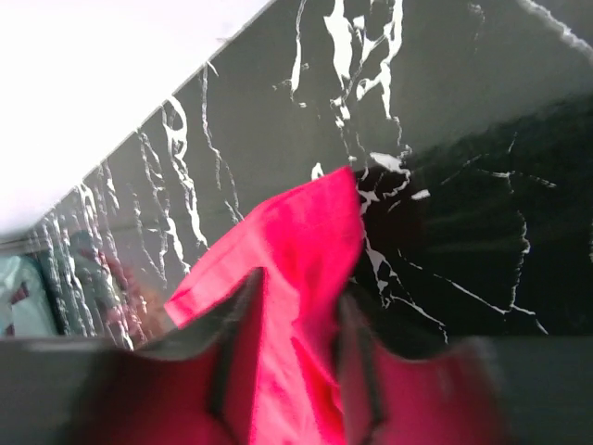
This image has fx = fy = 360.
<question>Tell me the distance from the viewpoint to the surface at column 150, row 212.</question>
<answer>Roughly 10.6 in.</answer>
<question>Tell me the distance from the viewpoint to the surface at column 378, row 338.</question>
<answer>Roughly 3.0 in.</answer>
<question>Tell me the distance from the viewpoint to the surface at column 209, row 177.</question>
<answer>Roughly 8.0 in.</answer>
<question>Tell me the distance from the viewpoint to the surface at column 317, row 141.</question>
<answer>Roughly 5.7 in.</answer>
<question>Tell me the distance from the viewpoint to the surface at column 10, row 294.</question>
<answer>Roughly 23.0 in.</answer>
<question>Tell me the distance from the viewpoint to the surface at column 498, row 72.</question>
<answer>Roughly 3.8 in.</answer>
